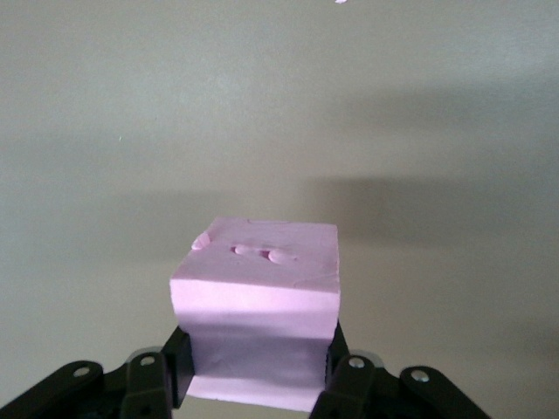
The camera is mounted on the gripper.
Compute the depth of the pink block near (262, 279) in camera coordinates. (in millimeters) 120
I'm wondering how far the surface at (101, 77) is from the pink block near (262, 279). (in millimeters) 290
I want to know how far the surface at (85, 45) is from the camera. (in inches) 12.0
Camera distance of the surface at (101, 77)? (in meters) 0.311
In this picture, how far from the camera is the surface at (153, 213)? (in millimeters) 349
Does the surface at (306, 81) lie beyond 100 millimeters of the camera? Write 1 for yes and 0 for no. 1
